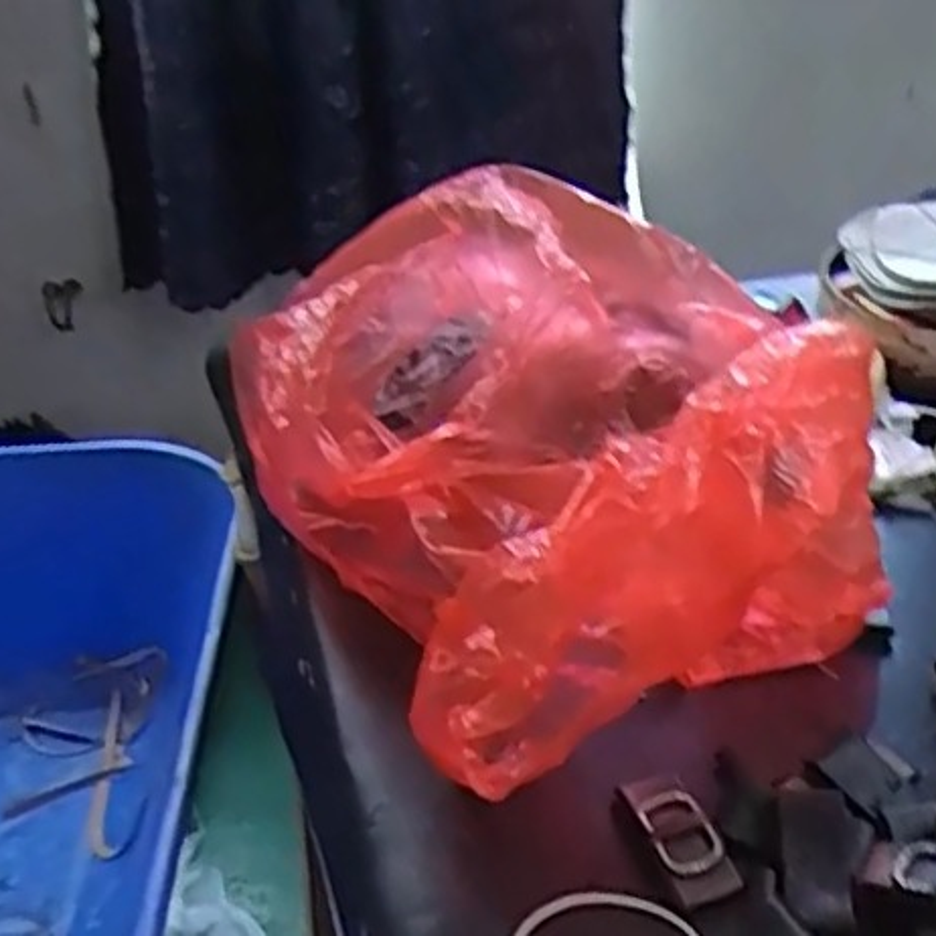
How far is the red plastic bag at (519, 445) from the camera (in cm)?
58.9
